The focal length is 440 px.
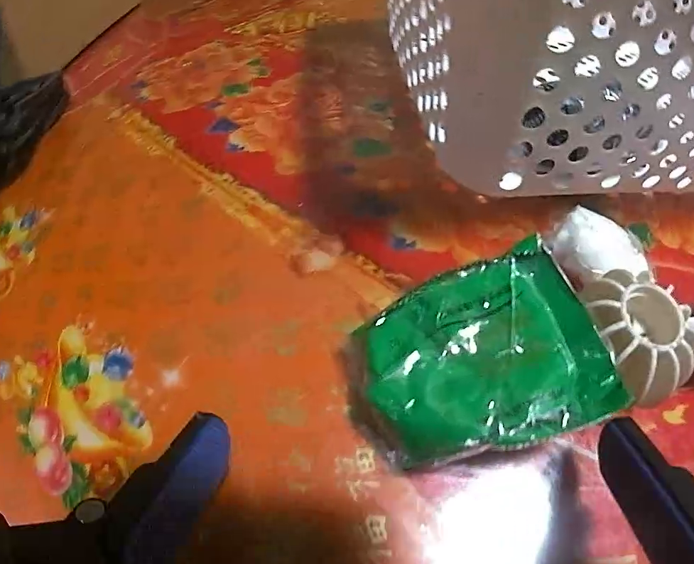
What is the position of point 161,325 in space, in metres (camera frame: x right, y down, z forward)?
(-0.068, 0.015, 0.149)

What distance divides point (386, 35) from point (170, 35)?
0.608 feet

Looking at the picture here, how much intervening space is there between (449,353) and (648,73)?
0.109m

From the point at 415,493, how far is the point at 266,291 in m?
0.084

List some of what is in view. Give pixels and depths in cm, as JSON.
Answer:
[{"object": "ribbed white ball", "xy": [646, 338], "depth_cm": 9.7}, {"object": "white perforated basket", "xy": [632, 75], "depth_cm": 10.5}, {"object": "green packet", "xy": [483, 360], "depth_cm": 11.0}, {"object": "small white bag", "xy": [597, 253], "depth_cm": 12.8}]

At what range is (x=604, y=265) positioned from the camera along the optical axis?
0.125 m

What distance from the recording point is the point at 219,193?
18.6 centimetres

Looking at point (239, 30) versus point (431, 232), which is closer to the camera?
point (431, 232)

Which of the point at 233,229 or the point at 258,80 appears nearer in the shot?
the point at 233,229

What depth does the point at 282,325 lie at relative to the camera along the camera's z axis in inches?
5.79

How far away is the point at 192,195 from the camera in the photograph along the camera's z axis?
0.611ft

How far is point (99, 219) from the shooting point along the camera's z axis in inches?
7.20

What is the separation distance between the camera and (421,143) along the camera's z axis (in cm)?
20.0

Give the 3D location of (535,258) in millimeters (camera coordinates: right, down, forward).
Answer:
(54, -7, 118)

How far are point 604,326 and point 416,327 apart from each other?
53mm

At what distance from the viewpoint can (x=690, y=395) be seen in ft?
0.390

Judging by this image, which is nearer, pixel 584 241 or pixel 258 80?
pixel 584 241

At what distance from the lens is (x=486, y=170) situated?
0.150 m
